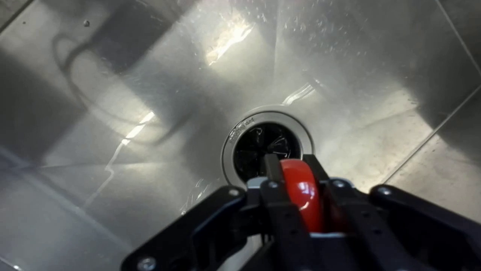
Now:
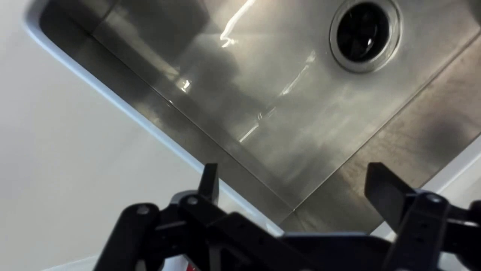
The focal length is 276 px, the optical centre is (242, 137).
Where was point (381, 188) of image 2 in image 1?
on the gripper
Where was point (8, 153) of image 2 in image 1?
out of view
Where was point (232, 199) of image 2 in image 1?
out of view
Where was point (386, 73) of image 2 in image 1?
hidden
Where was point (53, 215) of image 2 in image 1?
out of view
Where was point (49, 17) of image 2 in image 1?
out of view
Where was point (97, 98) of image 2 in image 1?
out of view
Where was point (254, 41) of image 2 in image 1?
[112, 169]
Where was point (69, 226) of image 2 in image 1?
out of view
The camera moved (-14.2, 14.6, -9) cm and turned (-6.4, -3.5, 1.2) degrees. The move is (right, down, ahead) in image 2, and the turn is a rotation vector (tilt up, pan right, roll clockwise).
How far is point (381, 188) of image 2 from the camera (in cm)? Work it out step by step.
In image 1: it moves with the camera, so can't triangulate
Estimated depth ≈ 14.2 cm
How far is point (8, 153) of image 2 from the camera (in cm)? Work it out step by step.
In image 1: out of view, so can't triangulate
Estimated depth ≈ 24.1 cm
